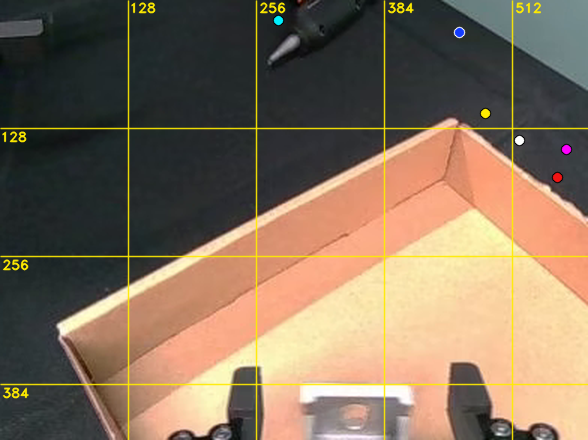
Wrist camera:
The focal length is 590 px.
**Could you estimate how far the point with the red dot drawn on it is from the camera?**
318 millimeters

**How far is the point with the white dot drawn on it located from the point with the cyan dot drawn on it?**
187 millimeters

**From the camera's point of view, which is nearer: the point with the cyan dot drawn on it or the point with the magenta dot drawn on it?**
The point with the magenta dot drawn on it

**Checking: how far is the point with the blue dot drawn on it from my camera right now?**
405 millimeters

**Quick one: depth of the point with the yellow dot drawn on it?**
351 millimeters

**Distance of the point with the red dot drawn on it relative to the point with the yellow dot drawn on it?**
60 millimeters

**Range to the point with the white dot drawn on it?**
336 millimeters

